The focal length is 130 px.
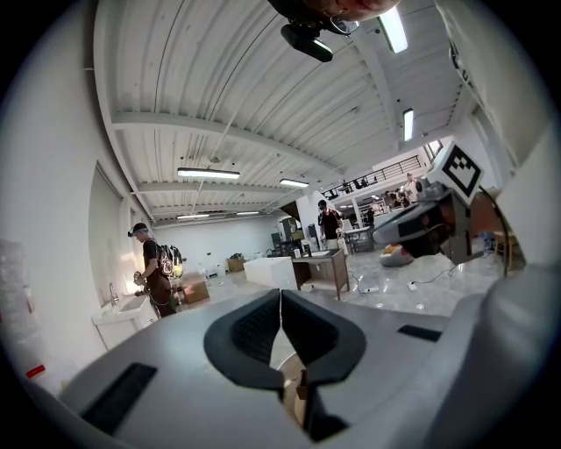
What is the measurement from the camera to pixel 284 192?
17.231 ft

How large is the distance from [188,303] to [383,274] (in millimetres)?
4692

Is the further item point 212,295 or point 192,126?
point 212,295

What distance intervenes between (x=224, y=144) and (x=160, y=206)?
360.7cm

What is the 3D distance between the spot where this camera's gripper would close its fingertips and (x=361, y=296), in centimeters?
238.7

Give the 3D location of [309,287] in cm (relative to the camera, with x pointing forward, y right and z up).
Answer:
(269.5, 61.6, -137.2)

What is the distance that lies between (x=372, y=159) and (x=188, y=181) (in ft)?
18.628

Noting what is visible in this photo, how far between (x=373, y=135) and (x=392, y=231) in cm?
388.5

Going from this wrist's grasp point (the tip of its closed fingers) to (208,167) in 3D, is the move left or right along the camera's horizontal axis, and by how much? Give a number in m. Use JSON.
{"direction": "left", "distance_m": 1.429}

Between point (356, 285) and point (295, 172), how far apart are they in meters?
3.529

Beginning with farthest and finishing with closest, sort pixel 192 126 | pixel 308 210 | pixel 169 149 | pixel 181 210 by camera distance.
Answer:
pixel 308 210 > pixel 181 210 > pixel 169 149 > pixel 192 126

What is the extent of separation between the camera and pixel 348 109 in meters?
1.725

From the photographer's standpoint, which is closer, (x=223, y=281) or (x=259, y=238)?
(x=223, y=281)

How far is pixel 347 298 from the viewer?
1.884m

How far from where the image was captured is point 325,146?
9.533 feet

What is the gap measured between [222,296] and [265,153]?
3.718 meters

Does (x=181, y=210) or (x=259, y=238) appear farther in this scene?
(x=259, y=238)

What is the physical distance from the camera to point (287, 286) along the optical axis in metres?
3.123

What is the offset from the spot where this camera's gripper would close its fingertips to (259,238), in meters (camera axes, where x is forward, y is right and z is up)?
(6.097, -1.038, -0.640)

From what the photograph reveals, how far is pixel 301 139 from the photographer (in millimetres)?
2487

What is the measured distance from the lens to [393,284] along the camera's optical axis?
1741mm

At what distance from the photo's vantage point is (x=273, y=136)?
2223mm

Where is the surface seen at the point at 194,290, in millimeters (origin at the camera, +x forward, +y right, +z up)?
(2928, -2321, -1765)

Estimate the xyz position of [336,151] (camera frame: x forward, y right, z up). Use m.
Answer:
(3.163, 1.473, 1.980)

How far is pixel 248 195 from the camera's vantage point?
507.7cm

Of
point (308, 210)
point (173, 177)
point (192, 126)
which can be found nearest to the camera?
point (192, 126)

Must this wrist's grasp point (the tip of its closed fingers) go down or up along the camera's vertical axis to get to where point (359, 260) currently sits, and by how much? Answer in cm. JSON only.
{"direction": "down", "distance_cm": 103.2}
